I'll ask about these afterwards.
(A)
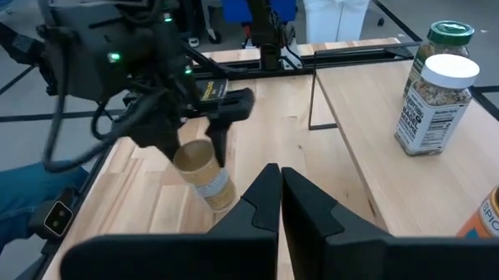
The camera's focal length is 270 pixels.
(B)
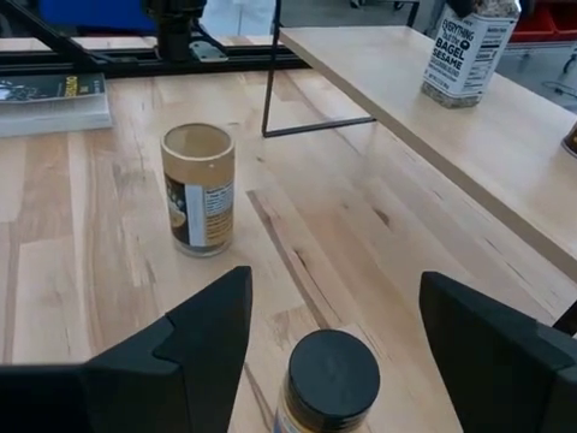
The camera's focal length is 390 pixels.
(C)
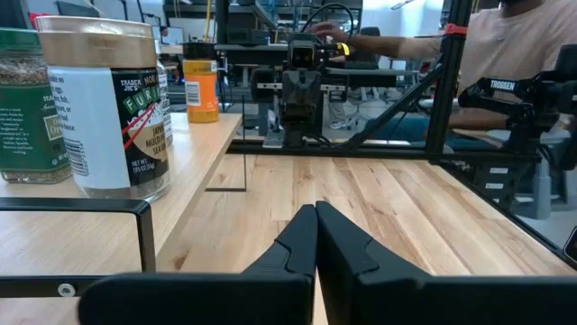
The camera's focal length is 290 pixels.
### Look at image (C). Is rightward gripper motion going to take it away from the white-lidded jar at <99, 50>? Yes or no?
yes

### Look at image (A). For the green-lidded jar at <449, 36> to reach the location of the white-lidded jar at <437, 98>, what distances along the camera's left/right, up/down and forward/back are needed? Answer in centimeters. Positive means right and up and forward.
-4.4, -7.6, -4.5

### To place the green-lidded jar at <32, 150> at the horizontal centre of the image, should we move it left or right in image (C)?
right

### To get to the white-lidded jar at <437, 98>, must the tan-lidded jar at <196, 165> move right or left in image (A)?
right

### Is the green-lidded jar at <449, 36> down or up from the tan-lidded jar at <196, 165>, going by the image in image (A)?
up

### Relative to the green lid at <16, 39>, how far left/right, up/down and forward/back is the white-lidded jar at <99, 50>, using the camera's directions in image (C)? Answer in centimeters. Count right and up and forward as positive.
7.9, -2.1, -3.4

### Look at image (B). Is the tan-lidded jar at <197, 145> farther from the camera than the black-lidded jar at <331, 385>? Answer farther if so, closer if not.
farther

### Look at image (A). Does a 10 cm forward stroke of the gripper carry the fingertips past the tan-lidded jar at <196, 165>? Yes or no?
no

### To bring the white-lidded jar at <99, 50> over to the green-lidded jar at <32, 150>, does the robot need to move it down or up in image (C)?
down

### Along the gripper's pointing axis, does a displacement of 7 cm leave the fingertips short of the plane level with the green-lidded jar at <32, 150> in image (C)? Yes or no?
yes

